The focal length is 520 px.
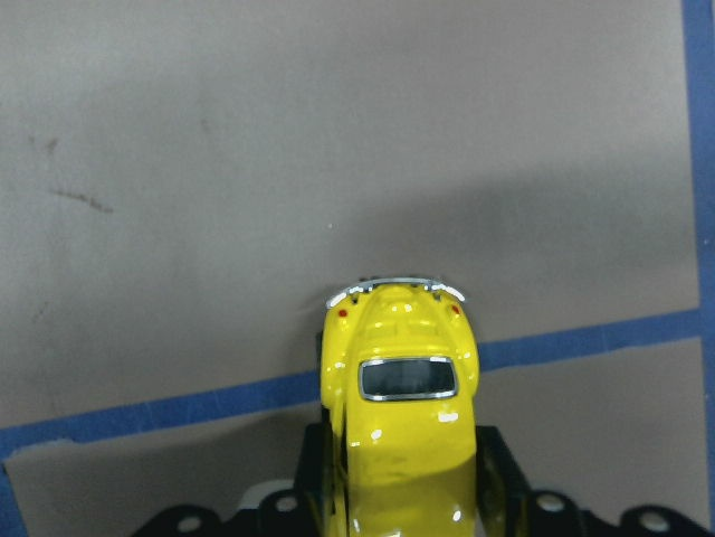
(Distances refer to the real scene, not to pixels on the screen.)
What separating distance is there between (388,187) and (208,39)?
64mm

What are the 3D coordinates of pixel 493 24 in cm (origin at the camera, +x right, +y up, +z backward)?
(3.7, 6.9, -14.6)

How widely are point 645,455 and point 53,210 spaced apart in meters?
0.202

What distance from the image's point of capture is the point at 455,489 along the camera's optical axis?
0.132 meters

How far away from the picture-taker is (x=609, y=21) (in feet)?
0.482

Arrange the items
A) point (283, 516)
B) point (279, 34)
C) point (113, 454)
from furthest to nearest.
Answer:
1. point (113, 454)
2. point (279, 34)
3. point (283, 516)

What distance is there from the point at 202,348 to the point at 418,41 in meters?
0.109

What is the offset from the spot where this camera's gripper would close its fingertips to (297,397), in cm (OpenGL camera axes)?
(-3.3, 1.6, -0.7)

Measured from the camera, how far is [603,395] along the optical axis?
0.169 meters

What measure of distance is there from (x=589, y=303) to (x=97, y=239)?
14.9 cm

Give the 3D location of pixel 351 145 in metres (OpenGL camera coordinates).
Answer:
(-0.003, 0.035, -0.149)

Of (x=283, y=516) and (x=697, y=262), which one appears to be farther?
(x=697, y=262)

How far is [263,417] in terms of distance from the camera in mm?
168

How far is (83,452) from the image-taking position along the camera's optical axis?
0.167 metres

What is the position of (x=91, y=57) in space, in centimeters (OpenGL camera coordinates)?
(-7.5, 5.8, -14.2)

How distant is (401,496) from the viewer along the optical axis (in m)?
0.130

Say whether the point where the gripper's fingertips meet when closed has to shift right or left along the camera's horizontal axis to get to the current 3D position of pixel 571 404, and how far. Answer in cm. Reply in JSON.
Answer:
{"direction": "right", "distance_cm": 5.6}

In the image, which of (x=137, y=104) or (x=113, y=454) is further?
(x=113, y=454)

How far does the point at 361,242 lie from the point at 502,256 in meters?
0.043

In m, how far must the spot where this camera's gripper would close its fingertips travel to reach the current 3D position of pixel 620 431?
0.075

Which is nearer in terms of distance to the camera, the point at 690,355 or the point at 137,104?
the point at 137,104

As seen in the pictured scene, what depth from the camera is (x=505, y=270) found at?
0.516 ft

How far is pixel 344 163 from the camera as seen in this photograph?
0.150 meters

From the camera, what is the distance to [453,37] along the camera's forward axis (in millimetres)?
146

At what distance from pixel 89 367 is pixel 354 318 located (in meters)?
0.082

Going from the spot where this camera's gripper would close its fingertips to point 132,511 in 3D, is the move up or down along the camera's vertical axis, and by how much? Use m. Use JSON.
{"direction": "down", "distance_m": 0.022}

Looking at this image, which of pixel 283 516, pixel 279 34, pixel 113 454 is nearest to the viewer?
pixel 283 516
